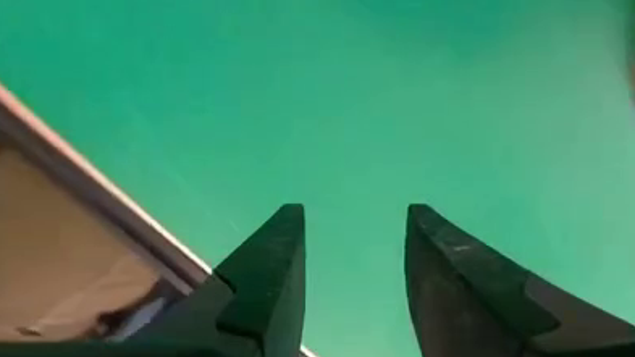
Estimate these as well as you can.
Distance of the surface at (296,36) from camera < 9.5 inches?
Yes.
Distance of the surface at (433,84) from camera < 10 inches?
Yes.
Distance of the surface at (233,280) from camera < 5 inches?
Yes.
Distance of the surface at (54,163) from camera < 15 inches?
Yes.
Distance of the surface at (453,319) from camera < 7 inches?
Yes.
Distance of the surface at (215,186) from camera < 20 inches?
Yes.
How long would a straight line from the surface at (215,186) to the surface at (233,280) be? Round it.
5 inches.
